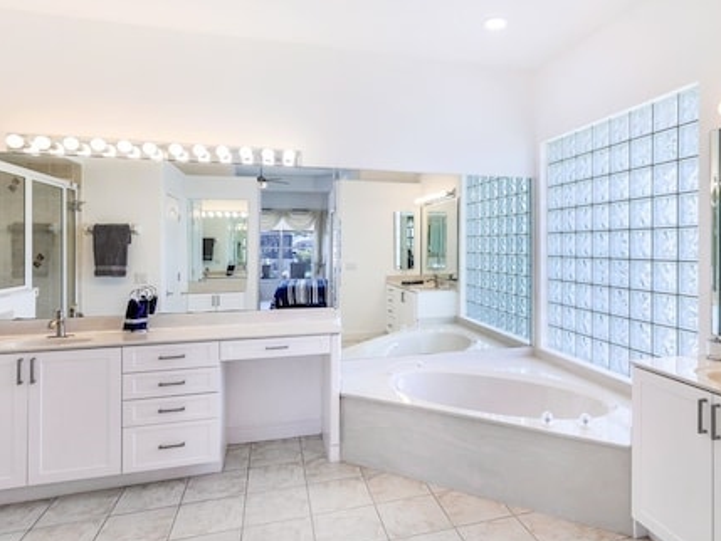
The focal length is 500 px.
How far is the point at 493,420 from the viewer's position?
2.64 m

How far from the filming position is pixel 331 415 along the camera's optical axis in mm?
3188

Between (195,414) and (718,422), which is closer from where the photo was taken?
(718,422)

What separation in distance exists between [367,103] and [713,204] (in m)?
2.29

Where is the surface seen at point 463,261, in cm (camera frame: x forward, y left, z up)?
(409, -86, 8)

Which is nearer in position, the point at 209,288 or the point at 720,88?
the point at 720,88

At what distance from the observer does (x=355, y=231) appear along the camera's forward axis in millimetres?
3715

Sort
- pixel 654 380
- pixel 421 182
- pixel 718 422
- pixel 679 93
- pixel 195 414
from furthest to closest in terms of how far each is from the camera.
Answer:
pixel 421 182
pixel 195 414
pixel 679 93
pixel 654 380
pixel 718 422

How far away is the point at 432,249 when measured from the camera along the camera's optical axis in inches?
157

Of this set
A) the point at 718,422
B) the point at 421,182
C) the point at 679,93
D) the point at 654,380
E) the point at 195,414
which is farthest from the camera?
the point at 421,182

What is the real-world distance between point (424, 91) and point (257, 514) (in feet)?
9.44

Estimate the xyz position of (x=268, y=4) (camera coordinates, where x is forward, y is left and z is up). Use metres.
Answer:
(2.91, 0.51, 1.52)

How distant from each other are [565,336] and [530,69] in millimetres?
2055

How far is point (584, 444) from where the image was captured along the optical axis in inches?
93.1

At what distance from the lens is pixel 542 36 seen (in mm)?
3095

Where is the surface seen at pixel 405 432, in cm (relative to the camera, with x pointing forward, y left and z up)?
(297, -28, -94)

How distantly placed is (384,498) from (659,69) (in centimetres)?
275

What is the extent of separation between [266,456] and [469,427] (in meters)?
1.38

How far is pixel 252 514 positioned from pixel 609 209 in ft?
8.93

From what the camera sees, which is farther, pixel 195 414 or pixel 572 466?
pixel 195 414

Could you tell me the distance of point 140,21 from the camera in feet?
10.5

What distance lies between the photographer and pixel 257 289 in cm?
356

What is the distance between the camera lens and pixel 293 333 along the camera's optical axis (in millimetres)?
3168
